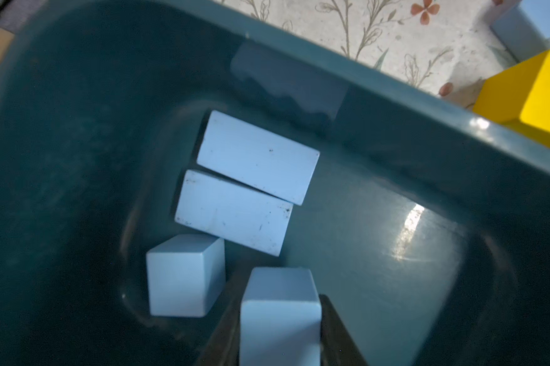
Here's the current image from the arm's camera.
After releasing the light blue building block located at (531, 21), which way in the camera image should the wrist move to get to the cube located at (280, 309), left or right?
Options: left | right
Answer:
left
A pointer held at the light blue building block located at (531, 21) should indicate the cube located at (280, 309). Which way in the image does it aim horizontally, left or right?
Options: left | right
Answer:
left
